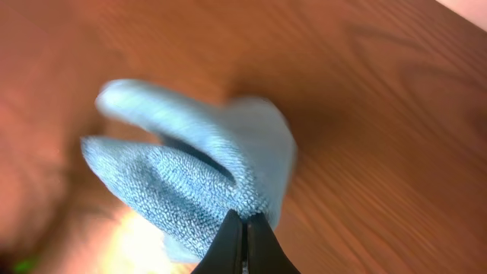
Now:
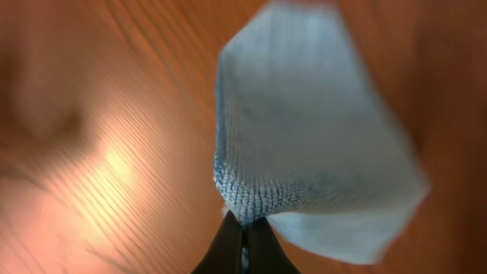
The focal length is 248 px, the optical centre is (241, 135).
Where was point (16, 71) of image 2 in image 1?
[97, 130]
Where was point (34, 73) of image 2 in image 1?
[109, 129]
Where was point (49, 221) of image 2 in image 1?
[117, 246]
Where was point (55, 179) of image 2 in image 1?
[122, 209]
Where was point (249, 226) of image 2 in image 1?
on the gripper
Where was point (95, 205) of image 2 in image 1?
[151, 229]
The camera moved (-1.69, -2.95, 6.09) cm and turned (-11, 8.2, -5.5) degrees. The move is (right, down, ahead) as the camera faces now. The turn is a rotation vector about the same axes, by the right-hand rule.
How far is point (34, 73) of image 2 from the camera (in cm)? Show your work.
In image 1: (109, 129)
Lens distortion: small
Corrected for the turn = (109, 129) rotated by (11, -8.2, 5.5) degrees = (58, 61)
Disparity in x = 58 - 34 = 24 px
Pixels from centre = 58 - 241 = -183 px
Depth = (focal length * move right - pixels from centre * move ahead) / disparity = (248 * (-1.69) - (-183) * 6.09) / 24 = (-419.12 - (-1114.47)) / 24 = 695.35 / 24 = 29.0 cm
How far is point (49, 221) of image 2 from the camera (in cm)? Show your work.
In image 1: (117, 246)
Lens distortion: small
Corrected for the turn = (117, 246) rotated by (11, -8.2, 5.5) degrees = (70, 186)
Disparity in y = 186 - 221 = -35 px
Pixels from centre = 186 - 135 = 51 px
Depth = (focal length * move down - pixels from centre * move ahead) / disparity = (248 * (-2.95) - 51 * 6.09) / (-35) = (-731.6 - 310.59) / (-35) = -1042.19 / (-35) = 29.8 cm
